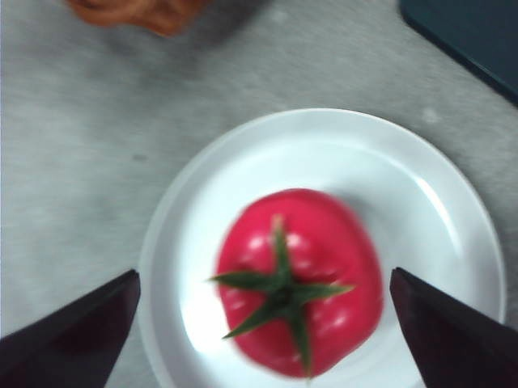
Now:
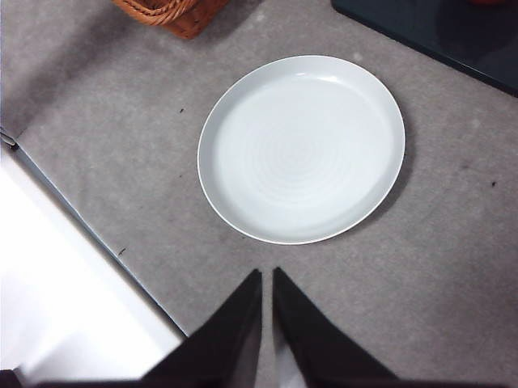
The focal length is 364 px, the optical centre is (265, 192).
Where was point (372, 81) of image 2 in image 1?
[456, 179]
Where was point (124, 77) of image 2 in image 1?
[70, 84]
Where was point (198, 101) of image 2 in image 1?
[170, 146]
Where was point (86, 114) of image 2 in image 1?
[14, 136]
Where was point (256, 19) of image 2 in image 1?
[273, 19]
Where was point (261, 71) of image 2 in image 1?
[268, 121]
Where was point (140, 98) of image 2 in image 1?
[88, 124]
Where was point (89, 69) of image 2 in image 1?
[26, 64]
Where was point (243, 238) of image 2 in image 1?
out of view
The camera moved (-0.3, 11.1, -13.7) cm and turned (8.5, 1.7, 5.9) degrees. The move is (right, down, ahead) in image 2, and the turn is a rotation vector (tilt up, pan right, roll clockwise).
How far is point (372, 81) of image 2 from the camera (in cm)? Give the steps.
Match in image 1: (456, 179)
Lens distortion: small
Without the rotation = (456, 179) rotated by (-8.5, -1.7, -5.9) degrees = (443, 214)
Shift in y = 214 − 81 = 133 px
Pixels from centre = 214 − 192 = 22 px
Depth = (focal length × move down − pixels from centre × move ahead) / shift = (364 × 11.1 − 22 × (-13.7)) / 133 = (4040.4 − (-301.4)) / 133 = 4341.8 / 133 = 32.6 cm
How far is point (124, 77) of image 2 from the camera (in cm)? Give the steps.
Match in image 1: (70, 84)
Lens distortion: small
Without the rotation = (70, 84) rotated by (-8.5, -1.7, -5.9) degrees = (54, 160)
Shift in y = 160 − 77 = 83 px
Pixels from centre = 160 − 192 = -32 px
Depth = (focal length × move down − pixels from centre × move ahead) / shift = (364 × 11.1 − (-32) × (-13.7)) / 83 = (4040.4 − 438.4) / 83 = 3602 / 83 = 43.4 cm
